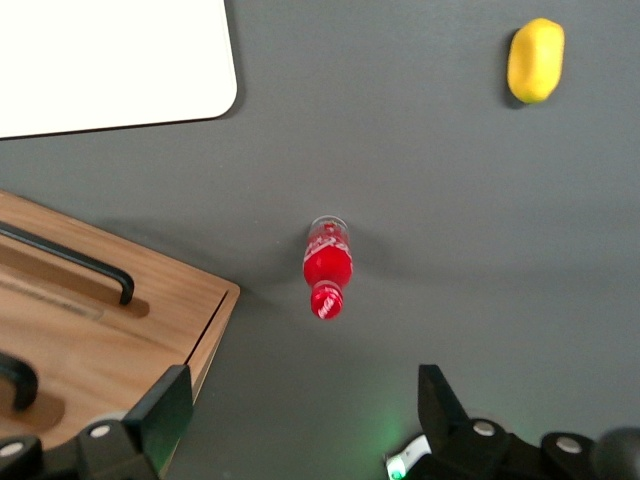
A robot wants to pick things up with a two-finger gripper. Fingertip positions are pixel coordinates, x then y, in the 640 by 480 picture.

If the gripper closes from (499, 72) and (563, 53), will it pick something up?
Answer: Yes

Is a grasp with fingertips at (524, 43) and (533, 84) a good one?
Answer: No

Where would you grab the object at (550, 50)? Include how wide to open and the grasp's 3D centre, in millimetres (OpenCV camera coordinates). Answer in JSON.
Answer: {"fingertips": [[496, 56], [566, 67]], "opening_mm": 80, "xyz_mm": [228, -197, 421]}

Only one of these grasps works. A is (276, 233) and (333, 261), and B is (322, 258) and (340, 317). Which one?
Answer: B

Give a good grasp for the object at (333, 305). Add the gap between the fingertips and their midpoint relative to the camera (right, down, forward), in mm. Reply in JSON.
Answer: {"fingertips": [[300, 290], [353, 290]], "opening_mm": 50, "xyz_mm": [2, 47, 359]}

